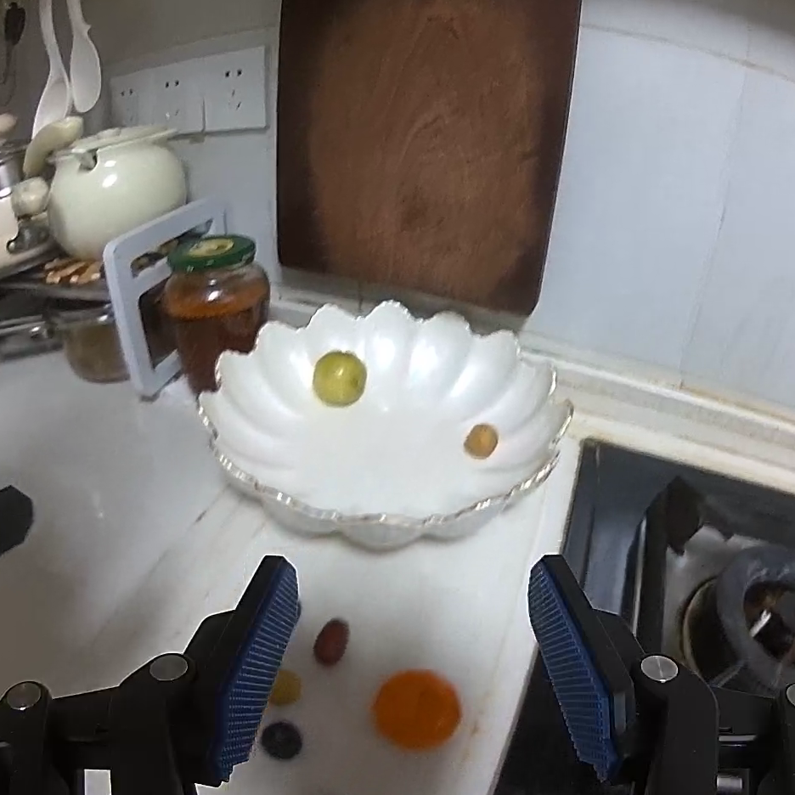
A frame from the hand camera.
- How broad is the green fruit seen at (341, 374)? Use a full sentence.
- The span of the green fruit seen at (341, 374) from edge to edge is 1.9 in.
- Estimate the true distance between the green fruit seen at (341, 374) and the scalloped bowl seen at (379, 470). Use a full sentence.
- Measured in 3D, the distance from the green fruit seen at (341, 374) to the scalloped bowl seen at (379, 470) is 3.8 in.
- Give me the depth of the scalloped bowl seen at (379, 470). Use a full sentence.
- From the viewpoint of this photo, the scalloped bowl seen at (379, 470) is 16.1 in away.
